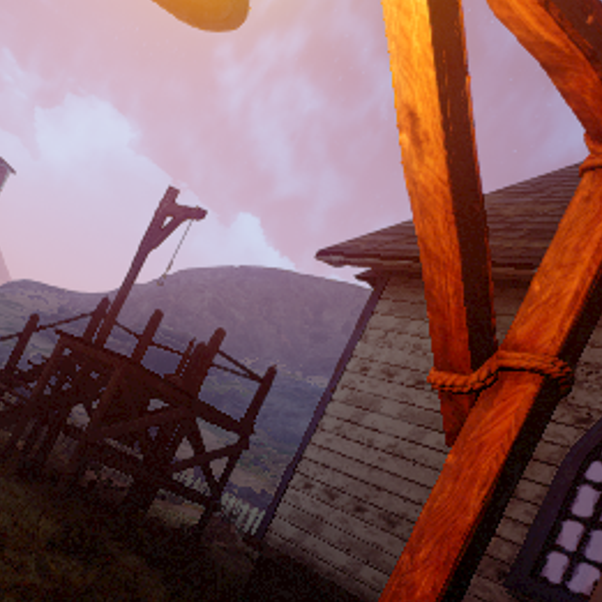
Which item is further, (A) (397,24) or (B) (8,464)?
(B) (8,464)

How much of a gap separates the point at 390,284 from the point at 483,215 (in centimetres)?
825

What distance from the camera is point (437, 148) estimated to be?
1.96m

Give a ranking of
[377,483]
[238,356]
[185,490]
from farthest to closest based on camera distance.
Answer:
[238,356]
[185,490]
[377,483]

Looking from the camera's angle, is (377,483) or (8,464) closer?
(377,483)

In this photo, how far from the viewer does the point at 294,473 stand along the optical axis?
967 cm

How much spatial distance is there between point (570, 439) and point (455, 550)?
605cm

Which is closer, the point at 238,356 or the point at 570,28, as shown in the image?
the point at 570,28

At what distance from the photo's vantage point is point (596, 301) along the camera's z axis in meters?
2.22

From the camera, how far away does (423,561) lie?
2.01m

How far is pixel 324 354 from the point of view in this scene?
74296 millimetres

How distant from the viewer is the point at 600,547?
49.6 ft

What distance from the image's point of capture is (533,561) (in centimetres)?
709

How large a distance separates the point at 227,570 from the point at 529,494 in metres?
5.70

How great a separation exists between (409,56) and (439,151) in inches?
9.0

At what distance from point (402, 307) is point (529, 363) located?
25.8ft

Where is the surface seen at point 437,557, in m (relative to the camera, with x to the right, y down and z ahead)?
(0.36, 0.70, 1.99)

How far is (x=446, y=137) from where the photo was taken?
1960mm

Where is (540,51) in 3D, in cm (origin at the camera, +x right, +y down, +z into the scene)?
(58, -60, 209)

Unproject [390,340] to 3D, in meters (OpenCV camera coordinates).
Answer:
(1.10, 0.58, 9.81)

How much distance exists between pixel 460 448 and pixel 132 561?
6886 millimetres

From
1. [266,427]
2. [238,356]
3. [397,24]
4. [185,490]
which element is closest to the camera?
[397,24]

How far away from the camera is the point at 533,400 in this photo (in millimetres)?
2098
